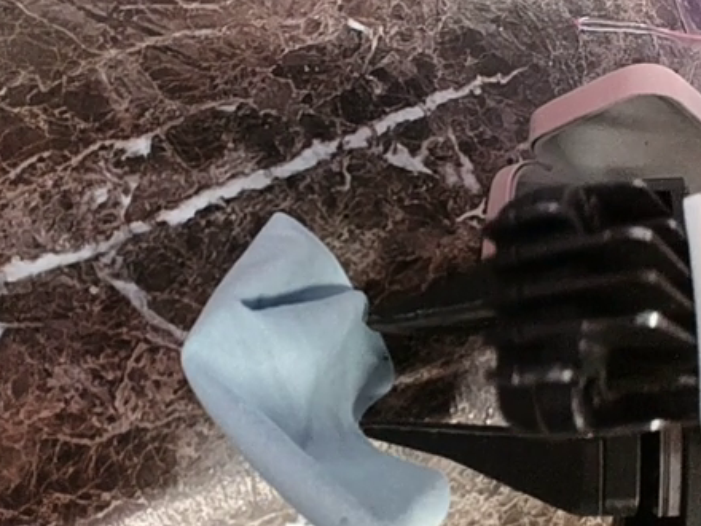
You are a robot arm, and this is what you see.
Can you tell how far the red-framed sunglasses at 682,0 is from the camera? Its depth is about 12.6 inches.
From where the camera is, is the spot at 567,455 the more distant one compared to the pink case at 639,126? Reply YES or NO. NO.
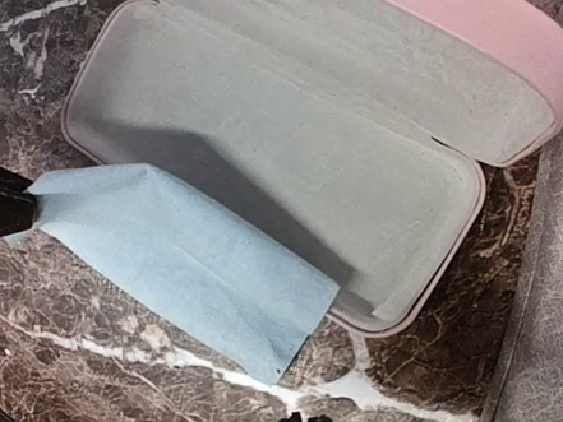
Can you tell how far the spot at 36,158 is from the camera? Its depth is about 7.6 inches.
From where the camera is, is the spot at 504,131 the more distant one compared to the spot at 424,361? Reply YES or NO. NO.
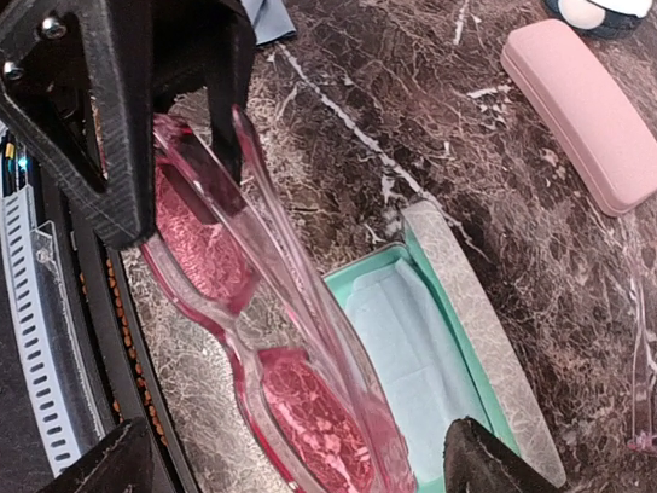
Can you tell how far the red sunglasses at 308,410 is from the camera? Its depth is about 4.2 inches.
From where the camera is, is the spot at 7,152 the more distant one compared to the light-blue cloth at 417,343? Reply YES or NO. YES.
